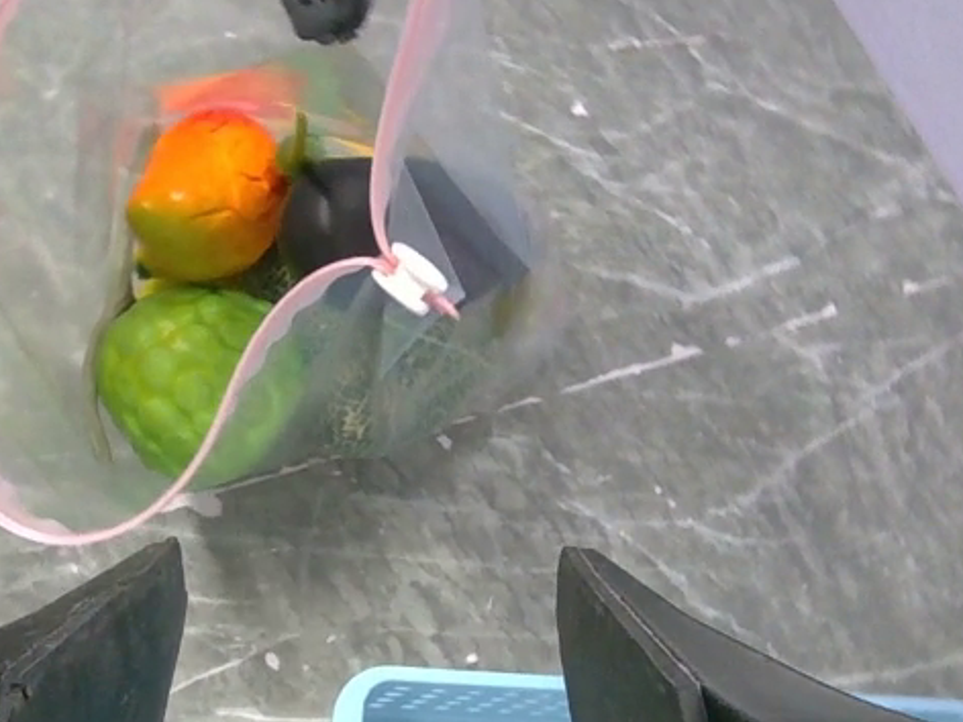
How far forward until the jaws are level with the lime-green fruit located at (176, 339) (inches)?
5.5 inches

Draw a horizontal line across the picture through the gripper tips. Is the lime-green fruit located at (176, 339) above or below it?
above

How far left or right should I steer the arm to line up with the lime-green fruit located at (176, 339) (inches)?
left: 2.8 inches

